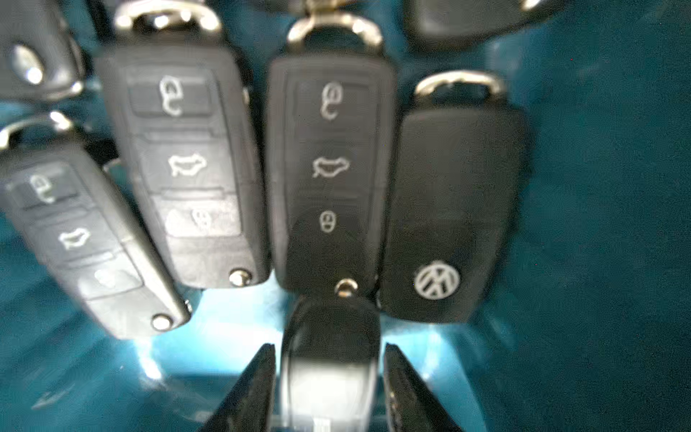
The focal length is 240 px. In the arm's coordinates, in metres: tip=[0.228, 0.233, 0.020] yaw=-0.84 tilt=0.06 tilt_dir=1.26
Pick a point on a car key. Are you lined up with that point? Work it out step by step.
Car key: pixel (331, 359)
Where the gripper would land: (334, 354)
Offset right in the image ≈ 0.000 m
Offset up in the image ≈ 0.015 m (as if seen from straight overhead; perspective puts the point's pixel below the landing spot)
Image right, in the arm's axes = (cos(yaw), sin(yaw)) = (cos(-0.84), sin(-0.84)) = (0.667, -0.745)
Image up, in the arm's axes = (-sin(yaw), cos(yaw)) = (0.745, 0.667)
Move = offset right × image right + offset up × image up = 0.000 × (0.667, -0.745) + 0.015 × (0.745, 0.667) = (0.011, 0.010) m
Goal = tip + move = (0.228, 0.233) + (0.011, 0.010) = (0.239, 0.243) m
Distance to move = √(0.011² + 0.010²) = 0.015 m
Lined up (within 0.02 m)? 0.015 < 0.02, so yes
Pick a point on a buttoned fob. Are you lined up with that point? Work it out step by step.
Buttoned fob: pixel (329, 168)
Where the gripper would land: (334, 354)
Offset right in the image ≈ -0.001 m
Offset up in the image ≈ 0.071 m
Image right, in the arm's axes = (cos(yaw), sin(yaw)) = (cos(-0.84), sin(-0.84)) = (0.667, -0.745)
Image up, in the arm's axes = (-sin(yaw), cos(yaw)) = (0.745, 0.667)
Move = offset right × image right + offset up × image up = -0.001 × (0.667, -0.745) + 0.071 × (0.745, 0.667) = (0.052, 0.048) m
Goal = tip + move = (0.228, 0.233) + (0.052, 0.048) = (0.280, 0.281) m
Distance to move = √(0.052² + 0.048²) = 0.071 m
Lined up (within 0.02 m)? 0.071 ≥ 0.02, so no
